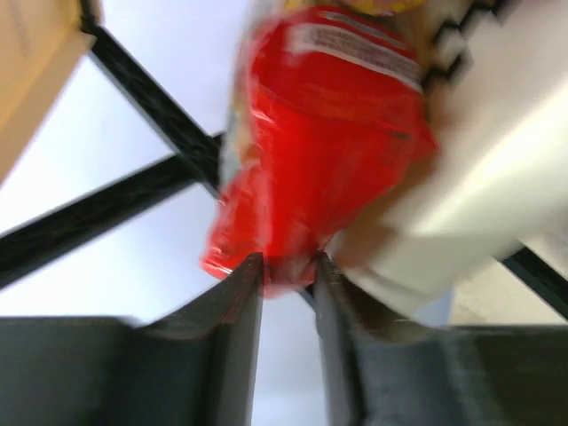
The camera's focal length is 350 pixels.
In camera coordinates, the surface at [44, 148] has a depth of 14.3 in.
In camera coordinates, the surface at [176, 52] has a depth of 15.0 in.
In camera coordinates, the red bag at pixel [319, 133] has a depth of 3.9 in.
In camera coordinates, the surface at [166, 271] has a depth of 15.3 in.
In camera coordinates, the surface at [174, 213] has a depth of 15.3 in.
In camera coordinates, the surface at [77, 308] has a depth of 14.7 in.
